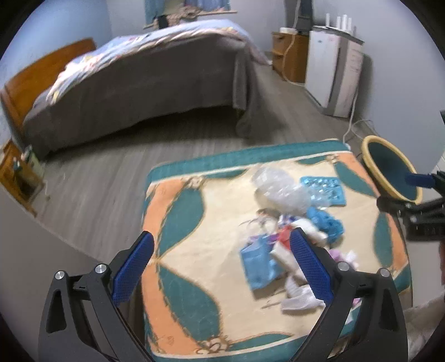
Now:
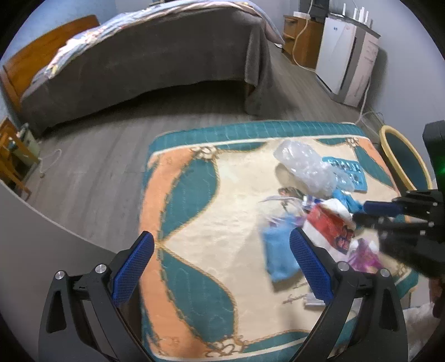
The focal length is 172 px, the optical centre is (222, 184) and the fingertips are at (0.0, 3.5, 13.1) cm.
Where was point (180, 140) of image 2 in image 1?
[172, 171]
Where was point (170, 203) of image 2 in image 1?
[165, 226]
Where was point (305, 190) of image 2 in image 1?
[281, 209]
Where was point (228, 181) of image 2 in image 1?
[213, 206]
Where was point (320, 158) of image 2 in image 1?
[295, 179]
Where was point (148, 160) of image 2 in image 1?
[146, 189]
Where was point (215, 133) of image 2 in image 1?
[203, 163]
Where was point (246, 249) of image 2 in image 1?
[228, 263]
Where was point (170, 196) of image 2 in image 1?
[165, 220]
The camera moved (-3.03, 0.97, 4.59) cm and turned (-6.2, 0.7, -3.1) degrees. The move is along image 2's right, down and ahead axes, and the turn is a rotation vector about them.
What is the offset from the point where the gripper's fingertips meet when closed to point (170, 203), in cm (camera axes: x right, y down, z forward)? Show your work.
In image 1: (165, 226)
Lens distortion: small
Corrected for the turn = (165, 226) rotated by (6.2, -0.7, 3.1) degrees = (162, 204)
Shift in x = 162 - 170 = -8 px, too small to triangulate
Depth by eye ≈ 23.9 cm
Right of the camera ≈ -7.6 cm
Down from the camera ≈ 2.9 cm
From the fingertips = (right, down, depth) - fingertips = (-7.6, 2.9, 23.9) - (0.0, 3.5, 13.1) = (-7.6, -0.6, 10.8) cm
Would closing now pinch that exact spot? no
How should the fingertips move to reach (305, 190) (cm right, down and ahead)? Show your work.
In image 1: (281, 209)
Lens distortion: too large to triangulate
Depth by eye ≈ 25.1 cm
Right of the camera ≈ 13.2 cm
Down from the camera ≈ 1.0 cm
From the fingertips = (right, down, depth) - fingertips = (13.2, 1.0, 25.1) - (0.0, 3.5, 13.1) = (13.2, -2.5, 12.0) cm
Would closing now pinch that exact spot? no
